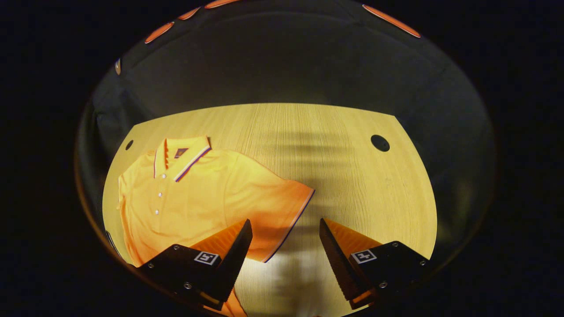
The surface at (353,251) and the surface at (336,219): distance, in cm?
11.2cm.

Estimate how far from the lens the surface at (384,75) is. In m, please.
0.203m.

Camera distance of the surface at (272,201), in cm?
20.1cm.

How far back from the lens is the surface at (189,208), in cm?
18.4cm.

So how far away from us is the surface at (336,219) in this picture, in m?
0.181m.

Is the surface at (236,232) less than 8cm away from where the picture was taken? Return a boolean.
False

